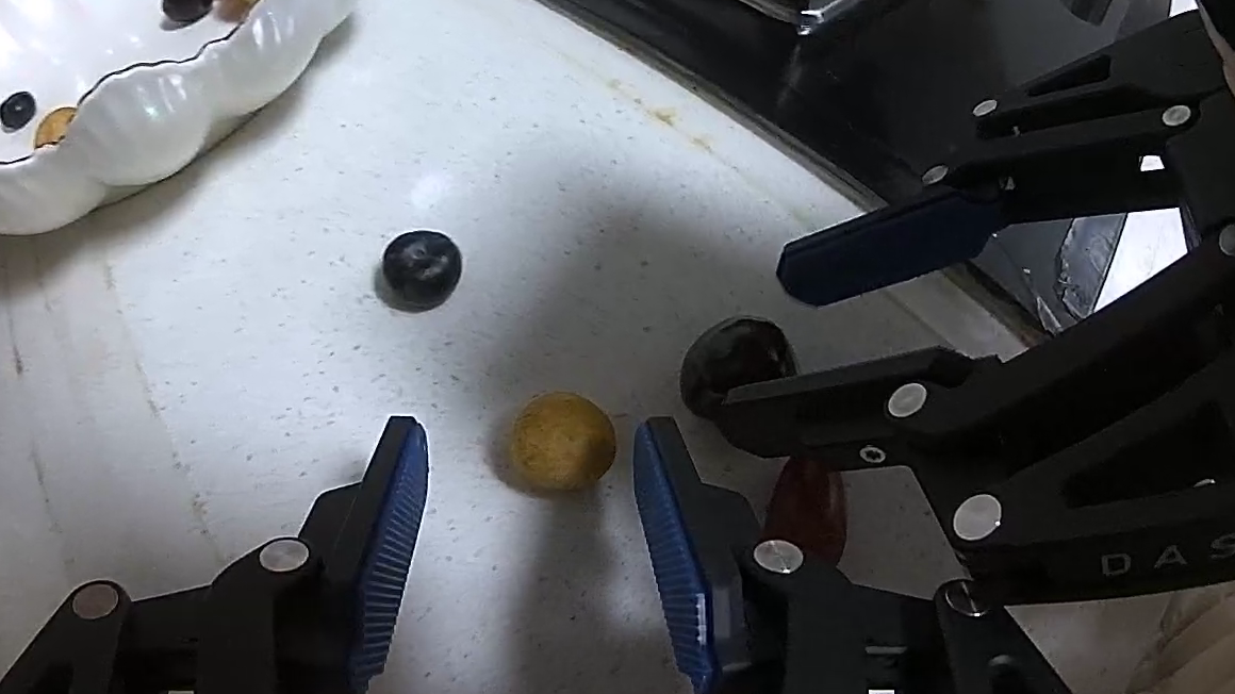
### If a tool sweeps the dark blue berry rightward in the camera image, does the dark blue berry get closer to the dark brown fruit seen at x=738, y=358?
yes

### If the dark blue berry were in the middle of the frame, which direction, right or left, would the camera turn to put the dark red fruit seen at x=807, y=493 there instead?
right

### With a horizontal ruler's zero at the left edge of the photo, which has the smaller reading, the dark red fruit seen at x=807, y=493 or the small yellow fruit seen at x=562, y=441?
the small yellow fruit

